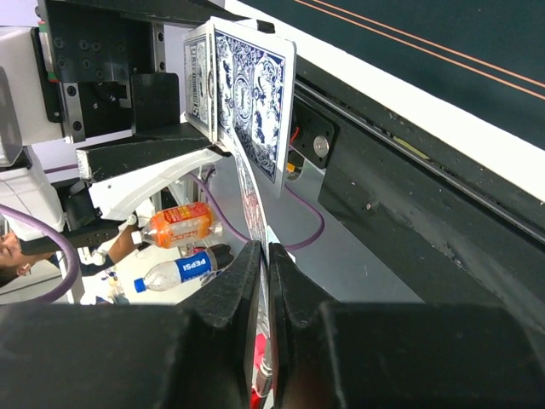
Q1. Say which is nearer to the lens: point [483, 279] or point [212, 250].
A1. Point [483, 279].

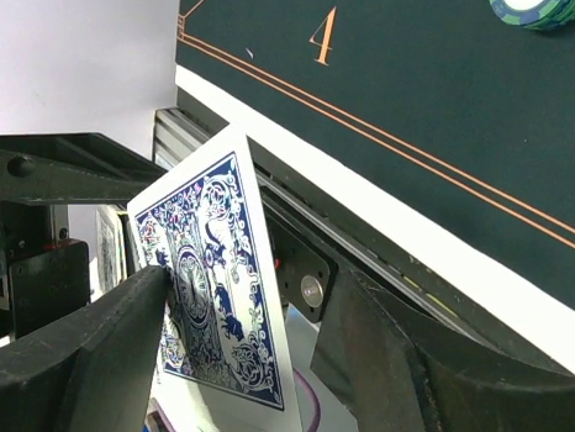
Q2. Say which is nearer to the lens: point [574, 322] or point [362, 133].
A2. Point [574, 322].

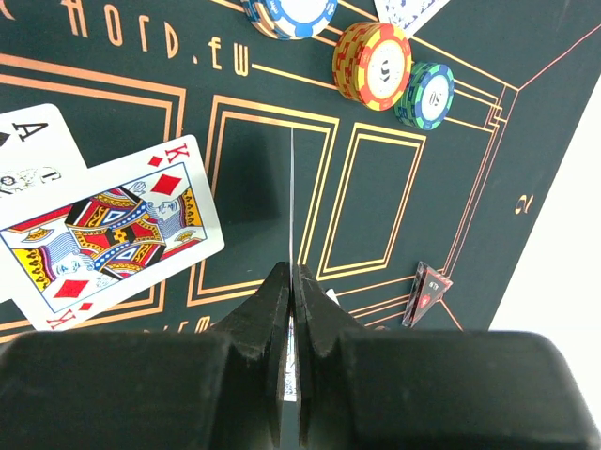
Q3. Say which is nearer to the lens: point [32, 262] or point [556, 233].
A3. Point [32, 262].

